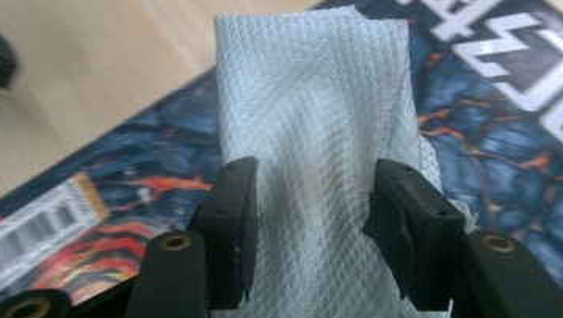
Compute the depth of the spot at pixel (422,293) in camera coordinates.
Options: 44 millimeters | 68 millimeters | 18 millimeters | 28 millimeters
68 millimeters
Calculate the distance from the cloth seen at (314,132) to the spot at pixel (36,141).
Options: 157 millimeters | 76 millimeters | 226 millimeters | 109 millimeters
109 millimeters
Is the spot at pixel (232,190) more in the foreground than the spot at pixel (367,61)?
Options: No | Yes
Yes
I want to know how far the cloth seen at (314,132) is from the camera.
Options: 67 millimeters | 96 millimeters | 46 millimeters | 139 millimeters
96 millimeters
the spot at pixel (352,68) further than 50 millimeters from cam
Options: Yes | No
Yes
